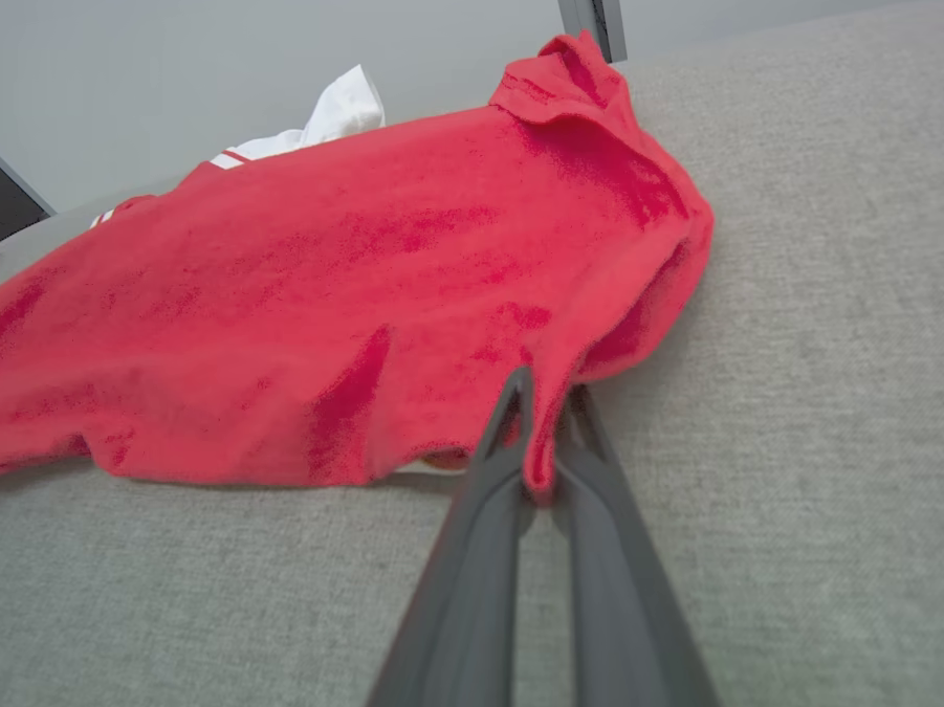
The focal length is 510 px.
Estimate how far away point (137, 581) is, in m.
0.138
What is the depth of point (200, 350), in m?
0.180
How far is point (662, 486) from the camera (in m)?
0.116
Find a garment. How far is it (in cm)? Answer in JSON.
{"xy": [270, 336], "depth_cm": 18.1}
